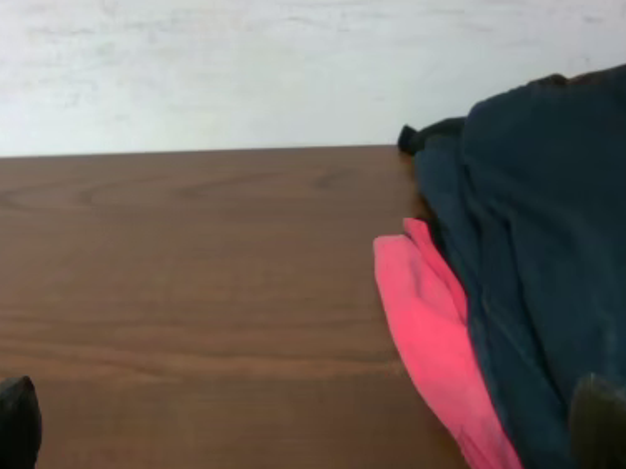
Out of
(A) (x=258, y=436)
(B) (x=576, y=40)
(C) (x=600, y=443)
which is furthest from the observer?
(B) (x=576, y=40)

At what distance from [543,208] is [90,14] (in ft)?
1.533

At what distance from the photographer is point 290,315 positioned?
373 millimetres

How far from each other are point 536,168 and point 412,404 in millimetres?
227

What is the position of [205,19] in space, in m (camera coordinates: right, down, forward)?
(-0.109, -0.219, 0.539)

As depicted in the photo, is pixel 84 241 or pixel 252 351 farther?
pixel 84 241

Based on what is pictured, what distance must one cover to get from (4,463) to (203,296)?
311 millimetres

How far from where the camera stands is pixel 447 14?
53.4 centimetres

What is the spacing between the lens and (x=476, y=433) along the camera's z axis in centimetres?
27.2

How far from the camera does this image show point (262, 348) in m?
0.347

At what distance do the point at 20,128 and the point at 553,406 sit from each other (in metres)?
0.601

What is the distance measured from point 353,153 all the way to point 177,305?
0.941 feet

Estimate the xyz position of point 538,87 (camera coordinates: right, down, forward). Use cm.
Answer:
(22.2, -14.5, 53.2)

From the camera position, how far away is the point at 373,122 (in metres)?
0.595

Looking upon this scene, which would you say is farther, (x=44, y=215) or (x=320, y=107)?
(x=320, y=107)

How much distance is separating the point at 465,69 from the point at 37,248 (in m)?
0.449

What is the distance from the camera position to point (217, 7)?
1.750 feet

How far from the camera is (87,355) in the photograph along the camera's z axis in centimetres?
34.7

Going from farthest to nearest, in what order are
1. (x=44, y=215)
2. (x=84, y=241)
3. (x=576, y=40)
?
1. (x=576, y=40)
2. (x=44, y=215)
3. (x=84, y=241)

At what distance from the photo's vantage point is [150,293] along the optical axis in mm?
400

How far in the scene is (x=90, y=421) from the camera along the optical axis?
303 mm

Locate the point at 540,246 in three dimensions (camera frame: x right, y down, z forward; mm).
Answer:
(138, 7, 331)
